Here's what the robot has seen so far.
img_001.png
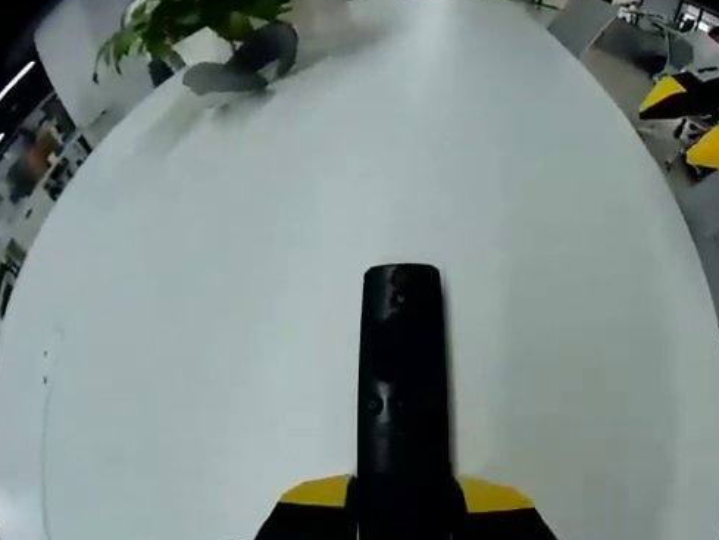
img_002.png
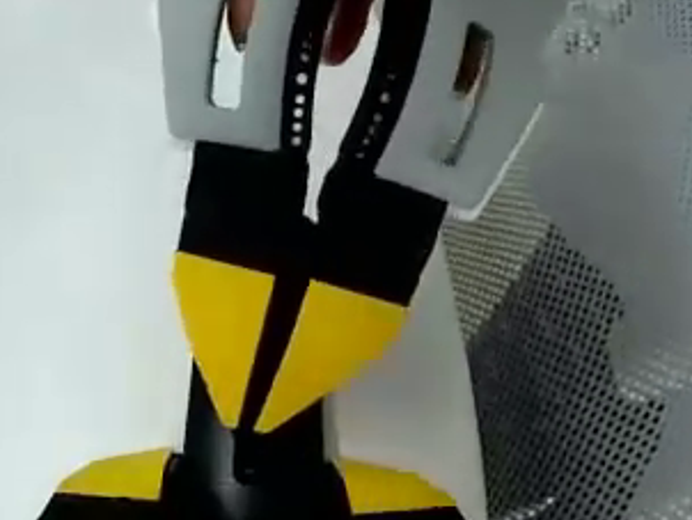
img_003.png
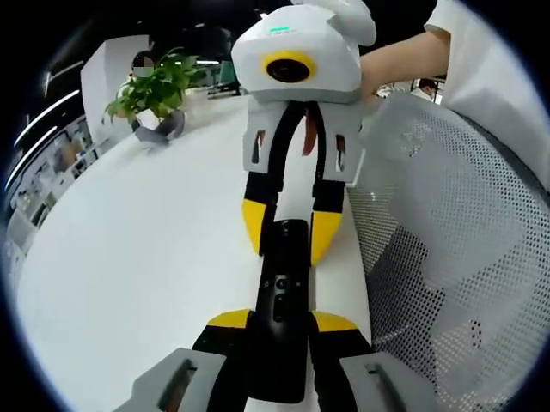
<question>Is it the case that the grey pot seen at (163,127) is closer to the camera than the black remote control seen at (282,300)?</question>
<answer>No.</answer>
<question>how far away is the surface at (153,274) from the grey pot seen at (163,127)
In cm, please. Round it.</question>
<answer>52</answer>
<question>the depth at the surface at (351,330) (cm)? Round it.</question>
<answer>8</answer>
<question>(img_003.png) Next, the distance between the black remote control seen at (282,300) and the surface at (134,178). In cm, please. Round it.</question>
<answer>40</answer>
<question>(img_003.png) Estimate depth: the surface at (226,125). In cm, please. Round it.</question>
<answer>48</answer>
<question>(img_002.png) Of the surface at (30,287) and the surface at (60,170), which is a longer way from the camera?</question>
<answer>surface at (60,170)</answer>
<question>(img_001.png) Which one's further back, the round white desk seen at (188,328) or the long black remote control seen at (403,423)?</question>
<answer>round white desk</answer>
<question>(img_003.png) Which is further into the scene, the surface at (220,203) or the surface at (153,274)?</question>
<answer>surface at (220,203)</answer>
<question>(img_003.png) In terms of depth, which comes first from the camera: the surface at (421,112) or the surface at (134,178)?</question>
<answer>surface at (421,112)</answer>
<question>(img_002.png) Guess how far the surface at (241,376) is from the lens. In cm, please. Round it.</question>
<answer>11</answer>
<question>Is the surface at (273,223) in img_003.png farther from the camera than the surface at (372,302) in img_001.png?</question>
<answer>Yes.</answer>
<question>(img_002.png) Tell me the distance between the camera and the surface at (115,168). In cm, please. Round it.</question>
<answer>19</answer>
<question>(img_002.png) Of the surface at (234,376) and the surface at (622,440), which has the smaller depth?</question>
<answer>surface at (234,376)</answer>
